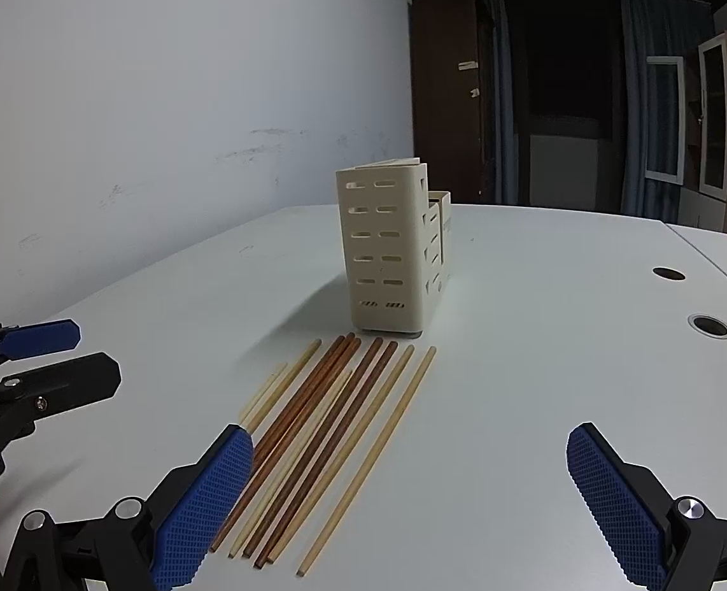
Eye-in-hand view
**Can you tell me which is farther away, the holder at (393,252) or point (434,144)?**
Point (434,144) lies farther out.

**Tell me the distance from the viewpoint to point (501,159).**
3.07 m from the camera.

**quick q: point (432,149) under 1 m from the cam?**
no

